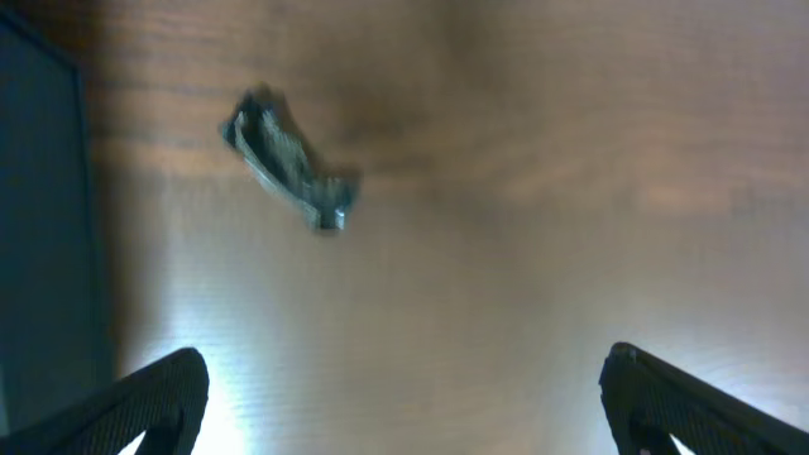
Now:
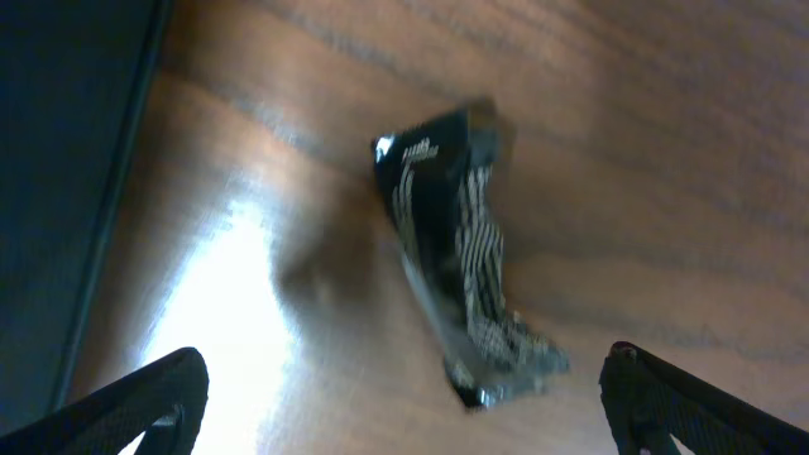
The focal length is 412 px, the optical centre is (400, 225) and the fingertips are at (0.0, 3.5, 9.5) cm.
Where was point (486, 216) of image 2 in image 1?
[280, 132]
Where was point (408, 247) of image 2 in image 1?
[252, 162]
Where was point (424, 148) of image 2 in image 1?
[241, 117]
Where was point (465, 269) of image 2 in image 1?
[285, 161]
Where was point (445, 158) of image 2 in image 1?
[250, 116]
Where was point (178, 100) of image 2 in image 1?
[108, 150]
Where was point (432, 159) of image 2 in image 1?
[244, 118]
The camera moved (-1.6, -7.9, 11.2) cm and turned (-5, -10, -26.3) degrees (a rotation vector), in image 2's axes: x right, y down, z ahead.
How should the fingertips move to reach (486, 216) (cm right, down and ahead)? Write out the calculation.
In image 1: (280, 132)
Lens distortion: small
With the camera's turn undone = (280, 132) rotated by (5, 10, 26.3) degrees = (412, 69)
Shift in y = 69 - 216 = -147 px
Pixels from centre = 69 - 225 = -156 px
Depth = (focal length × move down - pixels from centre × move ahead) / shift = (412 × (-7.9) - (-156) × 11.2) / (-147) = (-3254.8 - (-1747.2)) / (-147) = -1507.6 / (-147) = 10.3 cm
Right of the camera = (x - centre x) × depth / focal length = (486 - 400) × 10.3 / 412 = 2.2 cm
Down from the camera = (y - centre y) × depth / focal length = (216 - 225) × 10.3 / 412 = -0.2 cm
Offset = (right, down, depth) - fingertips = (2.2, -0.2, 10.3) - (0.0, 3.5, 9.5) = (2.2, -3.7, 0.8) cm
Would closing now pinch that exact spot? no
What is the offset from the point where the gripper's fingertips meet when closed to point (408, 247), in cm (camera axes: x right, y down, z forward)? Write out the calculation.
In image 1: (252, 162)
Lens distortion: small
With the camera's turn undone = (252, 162) rotated by (5, 10, 26.3) degrees = (374, 86)
Shift in y = 86 - 247 = -161 px
Pixels from centre = 86 - 225 = -139 px
Depth = (focal length × move down - pixels from centre × move ahead) / shift = (412 × (-7.9) - (-139) × 11.2) / (-161) = (-3254.8 - (-1556.8)) / (-161) = -1698 / (-161) = 10.5 cm
Right of the camera = (x - centre x) × depth / focal length = (408 - 400) × 10.5 / 412 = 0.2 cm
Down from the camera = (y - centre y) × depth / focal length = (247 - 225) × 10.5 / 412 = 0.6 cm
Offset = (right, down, depth) - fingertips = (0.2, 0.6, 10.5) - (0.0, 3.5, 9.5) = (0.2, -2.9, 1.0) cm
Would closing now pinch that exact spot? no
